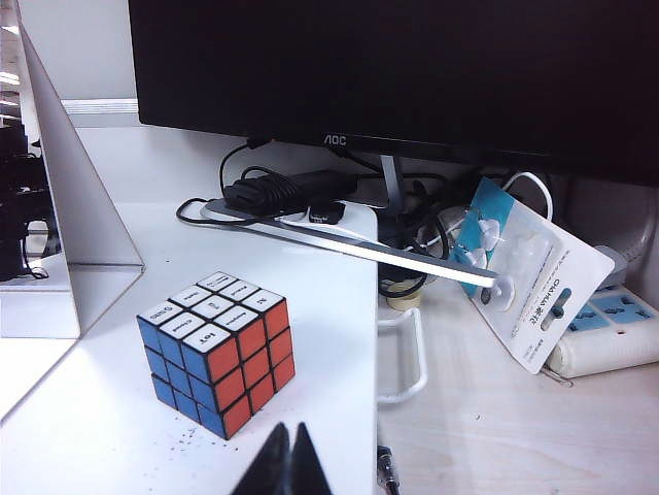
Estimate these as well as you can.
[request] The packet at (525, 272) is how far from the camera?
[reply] Close to 37.8 cm.
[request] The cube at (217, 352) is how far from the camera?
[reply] Close to 22.0 cm.
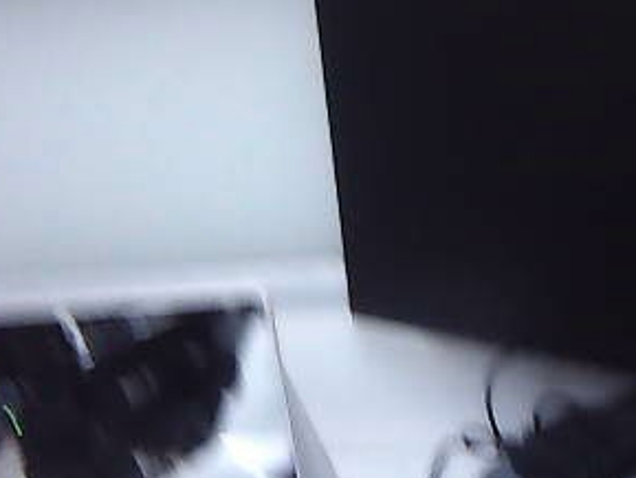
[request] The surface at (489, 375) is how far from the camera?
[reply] Close to 73.2 cm.
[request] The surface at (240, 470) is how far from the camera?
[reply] Close to 41.5 cm.
